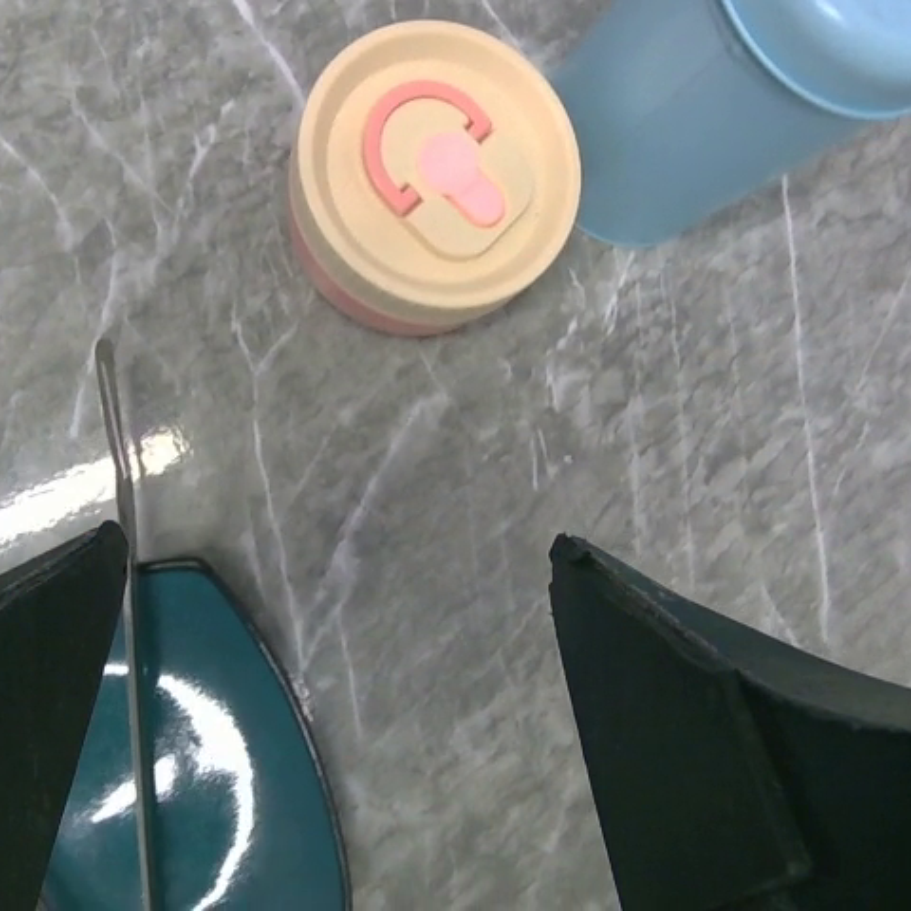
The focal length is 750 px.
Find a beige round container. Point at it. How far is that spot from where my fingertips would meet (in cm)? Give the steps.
Where the fingertips would meet: at (336, 548), depth ~ 14.9 cm
Beige round container: at (433, 175), depth ~ 28.8 cm
Forward = object depth - fingertip depth = 28.8 - 14.9 = 13.9 cm
Right of the fingertips ~ 3.2 cm
Down from the fingertips ~ -12.8 cm
Straight-line distance = sqrt(forward**2 + right**2 + down**2) = sqrt(13.9**2 + 3.2**2 + (-12.8)**2) = 19.2 cm
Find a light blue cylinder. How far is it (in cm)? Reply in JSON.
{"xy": [699, 99], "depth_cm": 26.2}
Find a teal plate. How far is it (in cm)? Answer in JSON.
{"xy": [247, 836], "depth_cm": 30.9}
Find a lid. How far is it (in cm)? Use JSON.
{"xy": [864, 57], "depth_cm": 22.0}
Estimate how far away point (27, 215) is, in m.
0.320
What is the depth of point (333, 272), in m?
0.297
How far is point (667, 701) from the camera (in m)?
0.093
